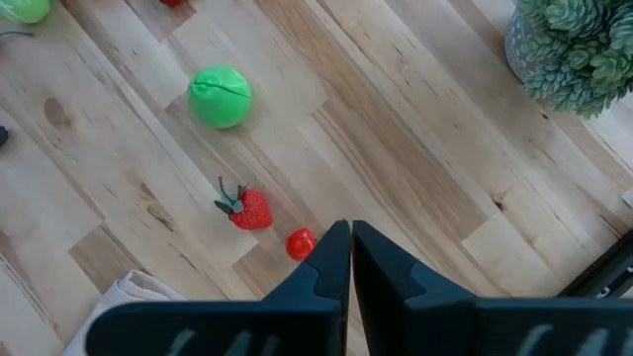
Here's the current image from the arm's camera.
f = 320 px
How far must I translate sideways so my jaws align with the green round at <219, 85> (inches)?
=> Left 3.3 inches.
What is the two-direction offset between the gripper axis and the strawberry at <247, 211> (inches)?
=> Left 2.8 inches and down 2.3 inches.
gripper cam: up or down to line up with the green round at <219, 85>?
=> Up.
